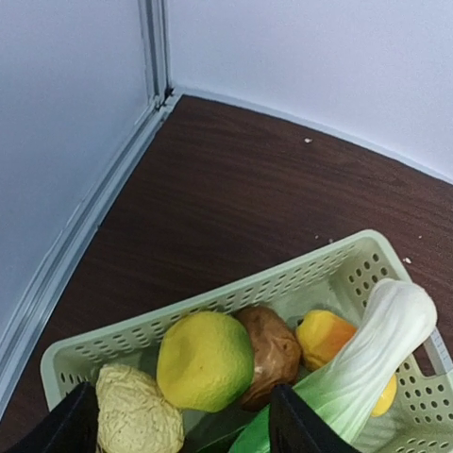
What's the along-axis gap between the gripper tips and the pale green basket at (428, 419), in meters? No need to be exact.

0.05m

Looking at the image, is the pale green basket situated on the gripper's left or right?

Right

From the end effector's own viewpoint, up or down to point at the pale green basket?

Down

